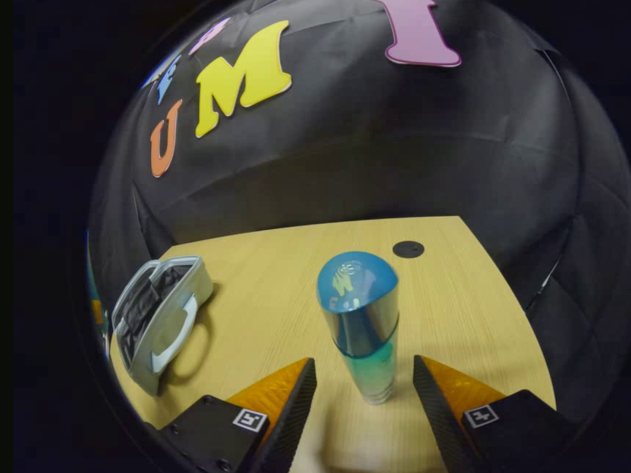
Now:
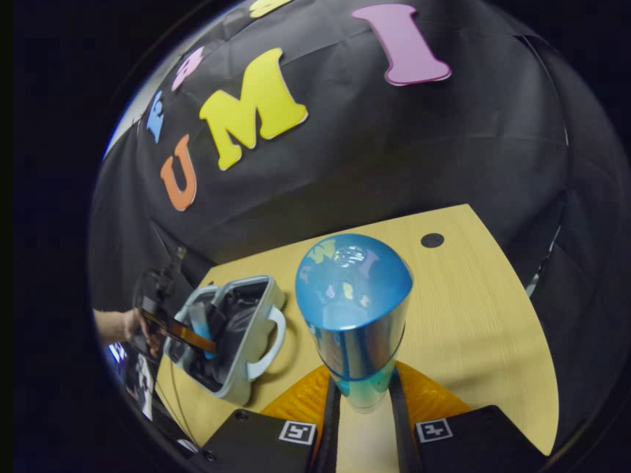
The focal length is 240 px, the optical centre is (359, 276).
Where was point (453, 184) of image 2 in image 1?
[447, 187]
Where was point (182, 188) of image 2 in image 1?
[162, 154]
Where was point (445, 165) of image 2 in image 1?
[440, 162]
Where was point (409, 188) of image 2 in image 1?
[393, 183]
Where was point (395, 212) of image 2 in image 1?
[372, 209]
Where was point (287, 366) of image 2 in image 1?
[188, 369]
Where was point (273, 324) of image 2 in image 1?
[185, 315]
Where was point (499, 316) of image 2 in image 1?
[484, 352]
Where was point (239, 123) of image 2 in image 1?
[224, 89]
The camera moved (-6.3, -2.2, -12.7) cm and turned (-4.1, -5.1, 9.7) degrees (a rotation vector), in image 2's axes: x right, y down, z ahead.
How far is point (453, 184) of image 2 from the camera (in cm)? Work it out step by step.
Same point in image 1: (447, 187)
Lens distortion: too large to triangulate
Depth: about 62.4 cm
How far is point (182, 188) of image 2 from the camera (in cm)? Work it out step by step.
Same point in image 1: (162, 154)
Lens distortion: too large to triangulate
Depth: about 64.1 cm
